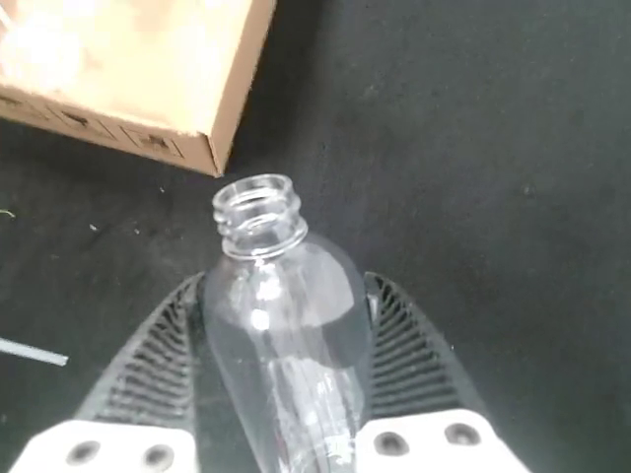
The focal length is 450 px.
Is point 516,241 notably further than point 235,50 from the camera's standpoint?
Yes

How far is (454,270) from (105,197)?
173mm

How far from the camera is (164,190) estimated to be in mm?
220

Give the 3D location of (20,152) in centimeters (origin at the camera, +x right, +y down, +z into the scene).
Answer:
(-14.3, -3.9, 22.2)

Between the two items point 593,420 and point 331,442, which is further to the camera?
point 593,420

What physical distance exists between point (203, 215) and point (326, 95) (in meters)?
0.089

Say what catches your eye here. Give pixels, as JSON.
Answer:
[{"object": "clear bottle", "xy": [287, 336]}]

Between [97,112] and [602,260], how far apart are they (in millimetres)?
239

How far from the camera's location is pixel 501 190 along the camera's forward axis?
226 millimetres

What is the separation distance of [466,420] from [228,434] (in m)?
0.141

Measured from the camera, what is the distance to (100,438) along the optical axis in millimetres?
77

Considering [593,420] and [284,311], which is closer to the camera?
[284,311]

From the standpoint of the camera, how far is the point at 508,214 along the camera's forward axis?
0.224 m

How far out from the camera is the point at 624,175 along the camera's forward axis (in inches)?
9.05

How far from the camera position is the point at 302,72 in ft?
0.775

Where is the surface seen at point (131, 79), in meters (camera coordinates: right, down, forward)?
(-0.078, -0.066, 0.196)

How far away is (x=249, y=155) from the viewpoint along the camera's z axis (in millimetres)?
226

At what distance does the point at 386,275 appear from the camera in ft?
0.710
